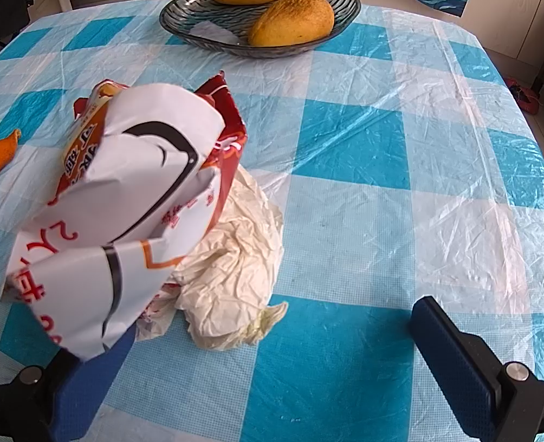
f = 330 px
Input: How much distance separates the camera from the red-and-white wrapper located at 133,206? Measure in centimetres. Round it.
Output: I'd say 6 centimetres.
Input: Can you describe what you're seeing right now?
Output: I see a crinkled red-and-white wrapper by my left gripper finger, with a crumpled cream-colored item beside it, on a blue-and-white checked tablecloth with a dark bowl holding something yellow-orange at the back.
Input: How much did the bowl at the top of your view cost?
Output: Can't tell from the photo.
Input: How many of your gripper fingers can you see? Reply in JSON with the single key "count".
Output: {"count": 2}
